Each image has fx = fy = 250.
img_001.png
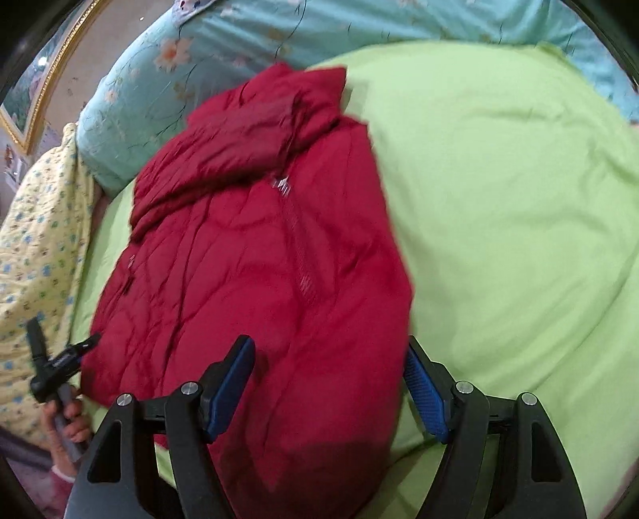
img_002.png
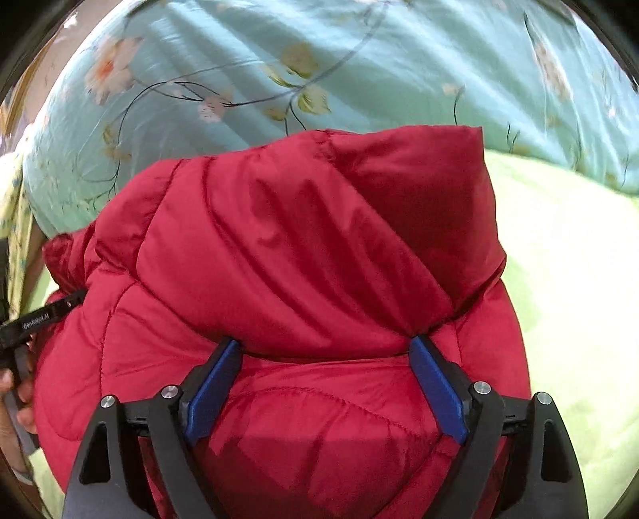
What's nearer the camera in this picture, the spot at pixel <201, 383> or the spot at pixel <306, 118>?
spot at pixel <201, 383>
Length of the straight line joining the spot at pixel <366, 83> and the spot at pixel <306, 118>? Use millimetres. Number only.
69
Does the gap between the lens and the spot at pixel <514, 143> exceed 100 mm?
yes
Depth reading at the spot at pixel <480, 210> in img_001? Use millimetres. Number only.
148
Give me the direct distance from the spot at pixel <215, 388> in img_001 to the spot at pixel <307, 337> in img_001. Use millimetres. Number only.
62
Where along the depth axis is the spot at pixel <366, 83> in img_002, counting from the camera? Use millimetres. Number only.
177
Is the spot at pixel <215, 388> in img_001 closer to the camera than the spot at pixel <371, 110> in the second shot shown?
yes
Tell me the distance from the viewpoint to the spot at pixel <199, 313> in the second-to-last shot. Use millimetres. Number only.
191
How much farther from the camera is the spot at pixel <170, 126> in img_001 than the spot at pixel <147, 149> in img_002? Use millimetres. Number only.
260
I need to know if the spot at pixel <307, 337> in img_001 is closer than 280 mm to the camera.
yes
